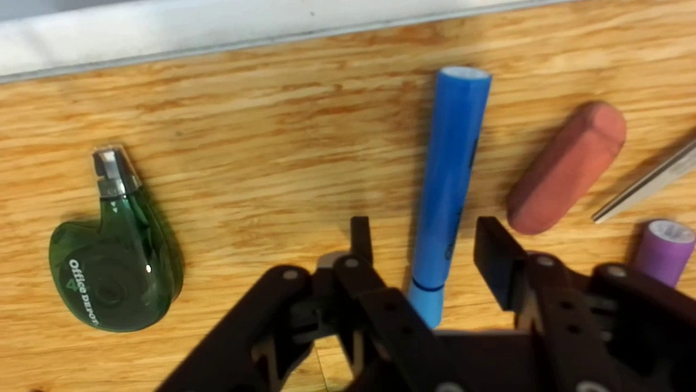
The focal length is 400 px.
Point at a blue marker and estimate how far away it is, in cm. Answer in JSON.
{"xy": [451, 179], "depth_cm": 14.5}
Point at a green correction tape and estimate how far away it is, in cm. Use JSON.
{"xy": [115, 266], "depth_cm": 16.1}
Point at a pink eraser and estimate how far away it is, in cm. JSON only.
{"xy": [569, 169], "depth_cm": 14.9}
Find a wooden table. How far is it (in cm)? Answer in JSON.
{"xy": [261, 218], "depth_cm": 17.2}
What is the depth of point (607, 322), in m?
0.116
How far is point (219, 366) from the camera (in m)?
0.084
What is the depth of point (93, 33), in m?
0.143
